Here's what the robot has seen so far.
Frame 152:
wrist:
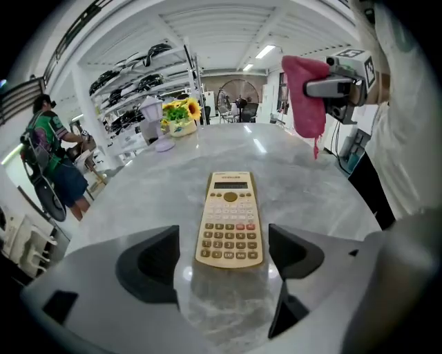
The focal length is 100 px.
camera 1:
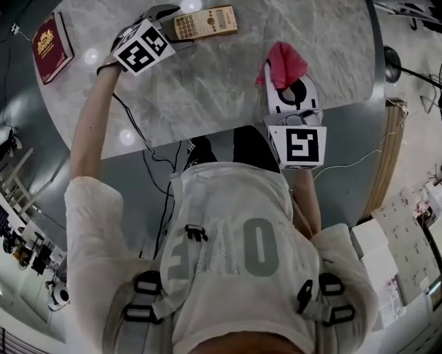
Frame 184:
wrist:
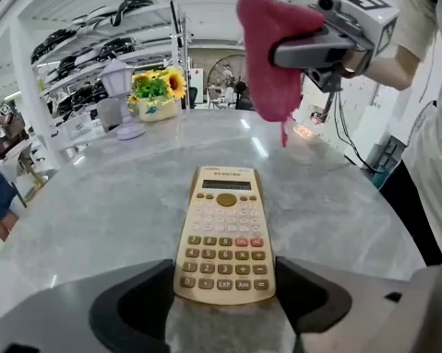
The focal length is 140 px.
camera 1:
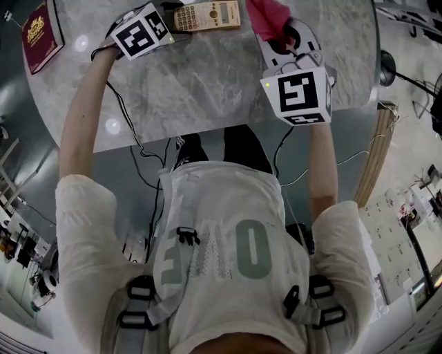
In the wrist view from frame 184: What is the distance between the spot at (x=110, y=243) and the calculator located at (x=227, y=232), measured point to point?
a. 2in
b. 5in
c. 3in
b
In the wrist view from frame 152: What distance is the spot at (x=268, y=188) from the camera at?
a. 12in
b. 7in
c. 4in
b
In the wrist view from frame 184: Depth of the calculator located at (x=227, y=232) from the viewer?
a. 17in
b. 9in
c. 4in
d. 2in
c
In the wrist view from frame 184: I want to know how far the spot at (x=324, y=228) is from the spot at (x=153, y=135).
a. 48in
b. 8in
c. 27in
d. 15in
d
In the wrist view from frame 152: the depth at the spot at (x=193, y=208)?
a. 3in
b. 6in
b
